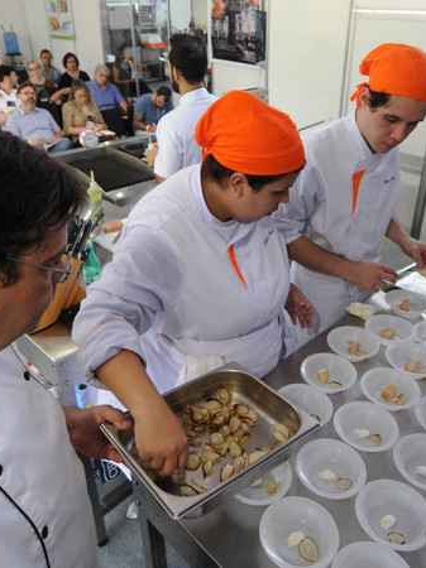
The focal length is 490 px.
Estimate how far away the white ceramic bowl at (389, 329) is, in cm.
160.7
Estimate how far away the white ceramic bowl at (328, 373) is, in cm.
139.3
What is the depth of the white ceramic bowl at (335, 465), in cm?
110.9
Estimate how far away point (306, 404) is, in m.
1.28
